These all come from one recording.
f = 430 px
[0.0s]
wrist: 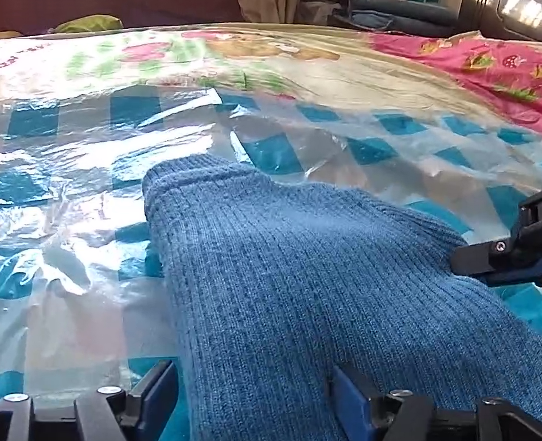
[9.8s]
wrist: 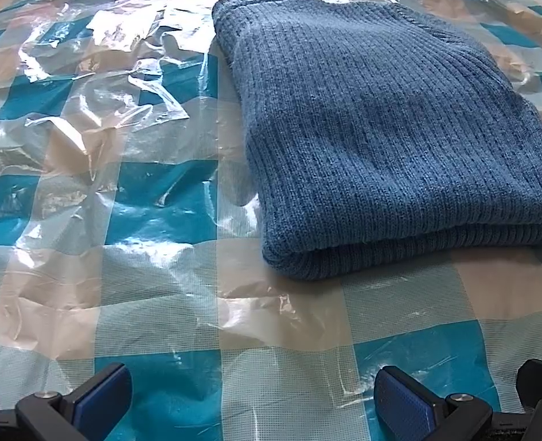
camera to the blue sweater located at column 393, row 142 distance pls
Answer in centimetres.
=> In this image, the depth of the blue sweater located at column 393, row 142 is roughly 19.8 centimetres.
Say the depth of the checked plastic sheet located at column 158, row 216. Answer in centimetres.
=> In this image, the depth of the checked plastic sheet located at column 158, row 216 is roughly 21.2 centimetres.
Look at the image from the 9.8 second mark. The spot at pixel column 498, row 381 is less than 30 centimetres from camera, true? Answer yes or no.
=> yes
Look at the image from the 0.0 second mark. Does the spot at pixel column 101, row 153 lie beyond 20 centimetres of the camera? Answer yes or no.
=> yes
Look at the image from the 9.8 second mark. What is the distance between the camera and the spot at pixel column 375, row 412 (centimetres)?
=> The estimated depth of the spot at pixel column 375, row 412 from the camera is 14.9 centimetres.
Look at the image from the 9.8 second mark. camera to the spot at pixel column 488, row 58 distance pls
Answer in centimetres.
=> The spot at pixel column 488, row 58 appears at a camera distance of 24.3 centimetres.
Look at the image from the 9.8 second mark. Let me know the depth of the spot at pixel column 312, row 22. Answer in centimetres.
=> The spot at pixel column 312, row 22 has a depth from the camera of 26.1 centimetres.
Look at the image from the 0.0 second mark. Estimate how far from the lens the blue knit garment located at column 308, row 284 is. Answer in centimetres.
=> The estimated depth of the blue knit garment located at column 308, row 284 from the camera is 17.6 centimetres.
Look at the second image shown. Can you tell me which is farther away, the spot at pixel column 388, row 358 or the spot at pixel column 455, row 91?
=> From the camera's viewpoint, the farther of the spot at pixel column 388, row 358 and the spot at pixel column 455, row 91 is the spot at pixel column 455, row 91.
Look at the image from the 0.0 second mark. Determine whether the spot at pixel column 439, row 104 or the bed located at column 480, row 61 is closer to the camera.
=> Between the spot at pixel column 439, row 104 and the bed located at column 480, row 61, the one closer to the camera is the spot at pixel column 439, row 104.
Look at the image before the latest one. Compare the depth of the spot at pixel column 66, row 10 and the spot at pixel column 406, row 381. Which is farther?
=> Between the spot at pixel column 66, row 10 and the spot at pixel column 406, row 381, the one lying at greater depth is the spot at pixel column 66, row 10.
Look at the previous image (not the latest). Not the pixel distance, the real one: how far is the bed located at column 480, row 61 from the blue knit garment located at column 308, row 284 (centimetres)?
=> From the bed located at column 480, row 61 to the blue knit garment located at column 308, row 284 it is 89.7 centimetres.
